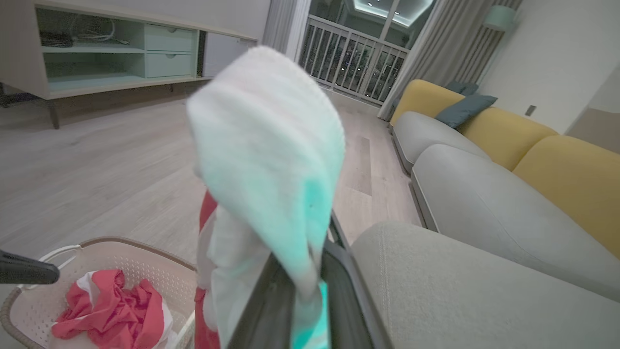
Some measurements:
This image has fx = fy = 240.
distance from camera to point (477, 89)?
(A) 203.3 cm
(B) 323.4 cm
B
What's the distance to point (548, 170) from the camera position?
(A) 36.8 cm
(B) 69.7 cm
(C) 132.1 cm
C
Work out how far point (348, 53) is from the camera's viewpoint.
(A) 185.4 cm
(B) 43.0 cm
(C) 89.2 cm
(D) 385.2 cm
D
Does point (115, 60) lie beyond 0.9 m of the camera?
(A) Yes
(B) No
A
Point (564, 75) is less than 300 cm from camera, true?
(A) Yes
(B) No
A
